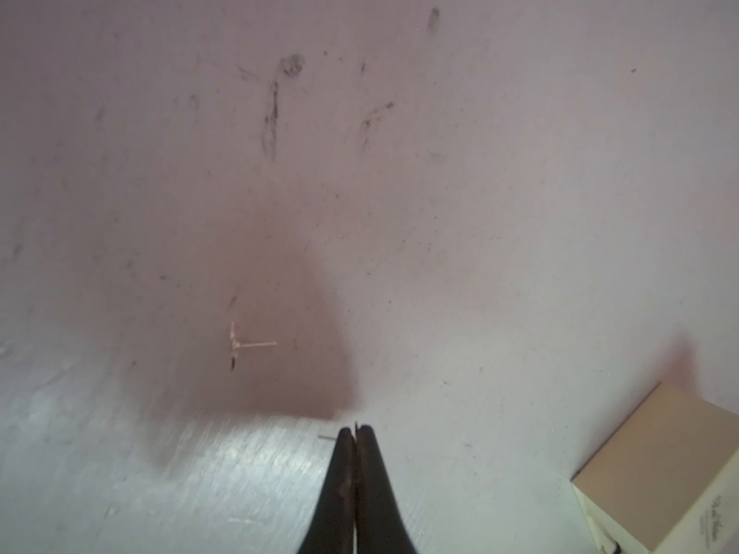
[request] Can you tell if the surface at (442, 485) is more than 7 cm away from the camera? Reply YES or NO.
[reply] YES.
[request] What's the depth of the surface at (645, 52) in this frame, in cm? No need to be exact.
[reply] 12 cm.
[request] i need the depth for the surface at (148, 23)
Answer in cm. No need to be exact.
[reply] 6 cm.
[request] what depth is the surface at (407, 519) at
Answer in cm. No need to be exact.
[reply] 13 cm.
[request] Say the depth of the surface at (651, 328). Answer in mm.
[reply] 173 mm.
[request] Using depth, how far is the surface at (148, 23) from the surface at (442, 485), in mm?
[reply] 169 mm.
